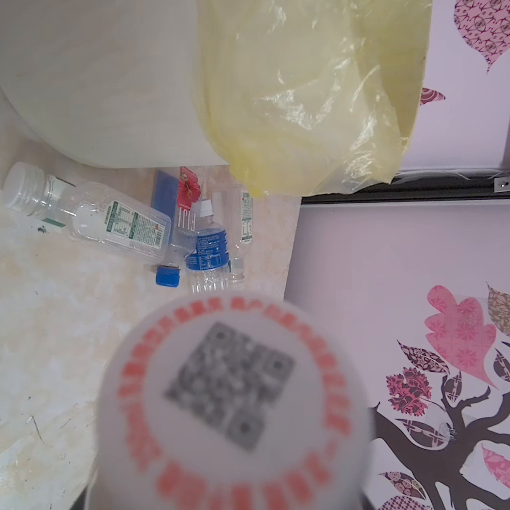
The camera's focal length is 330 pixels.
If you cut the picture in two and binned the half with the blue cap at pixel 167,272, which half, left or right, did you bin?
left
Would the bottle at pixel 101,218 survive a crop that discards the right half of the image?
yes
